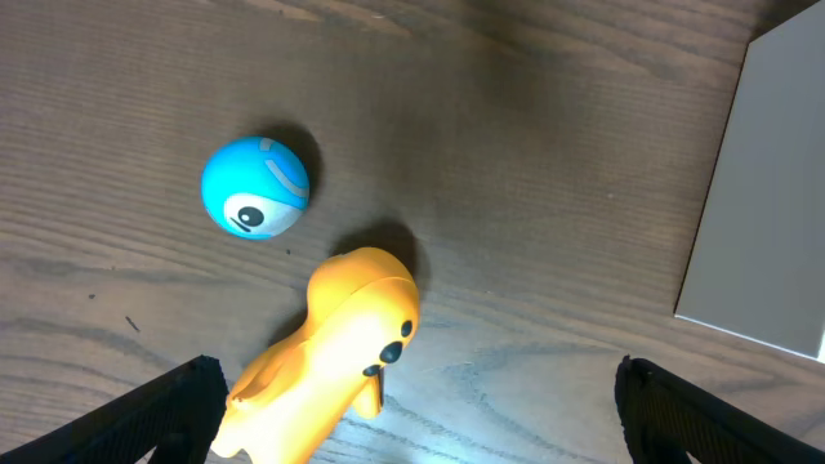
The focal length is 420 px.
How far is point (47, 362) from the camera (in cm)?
27.9
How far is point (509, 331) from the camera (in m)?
0.274
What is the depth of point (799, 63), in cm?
21.0
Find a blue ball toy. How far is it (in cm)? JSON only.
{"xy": [253, 179], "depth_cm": 21.9}
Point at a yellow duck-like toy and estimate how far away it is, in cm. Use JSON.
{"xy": [313, 375], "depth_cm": 21.0}
